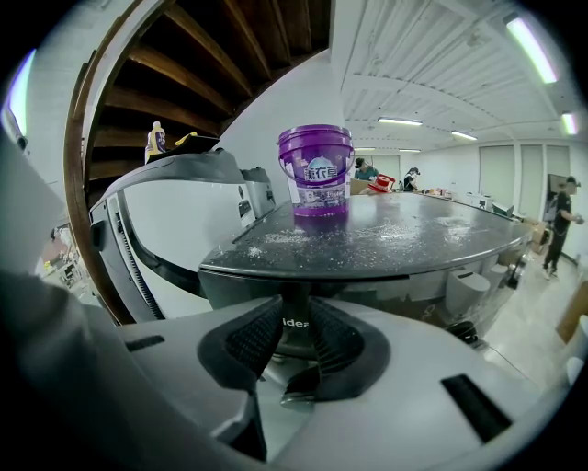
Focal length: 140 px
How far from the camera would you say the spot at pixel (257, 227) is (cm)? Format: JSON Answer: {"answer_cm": 22.5}
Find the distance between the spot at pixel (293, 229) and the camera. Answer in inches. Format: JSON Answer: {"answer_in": 8.4}
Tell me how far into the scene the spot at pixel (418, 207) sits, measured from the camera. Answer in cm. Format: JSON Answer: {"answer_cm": 23.3}
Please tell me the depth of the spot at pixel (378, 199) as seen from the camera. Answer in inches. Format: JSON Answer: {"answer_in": 15.3}
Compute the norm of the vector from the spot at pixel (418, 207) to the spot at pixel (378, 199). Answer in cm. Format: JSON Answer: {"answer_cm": 16.3}
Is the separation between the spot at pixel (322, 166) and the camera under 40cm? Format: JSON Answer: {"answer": true}
